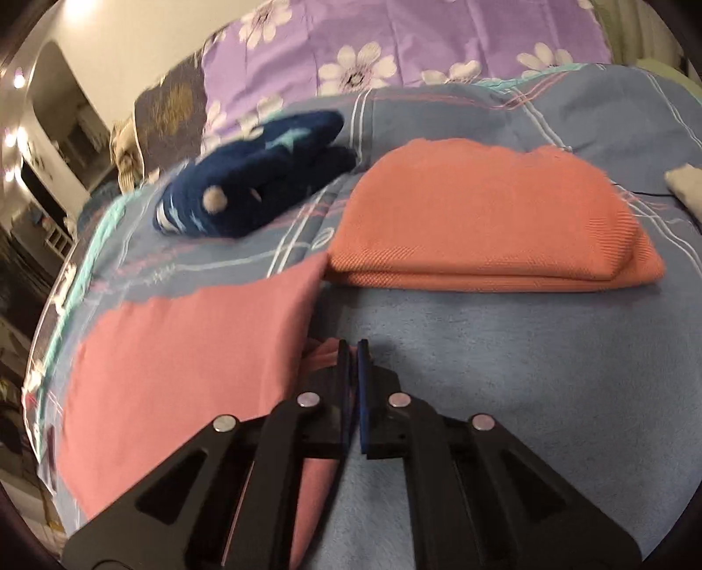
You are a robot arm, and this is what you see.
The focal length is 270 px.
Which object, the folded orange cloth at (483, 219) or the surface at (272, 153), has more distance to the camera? The surface at (272, 153) is further.
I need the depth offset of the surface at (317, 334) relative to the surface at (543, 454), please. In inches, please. I'd say 3.0 in.
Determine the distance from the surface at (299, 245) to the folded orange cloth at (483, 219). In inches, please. I get 5.0 in.
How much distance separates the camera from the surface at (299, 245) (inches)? Depth: 7.6 in.
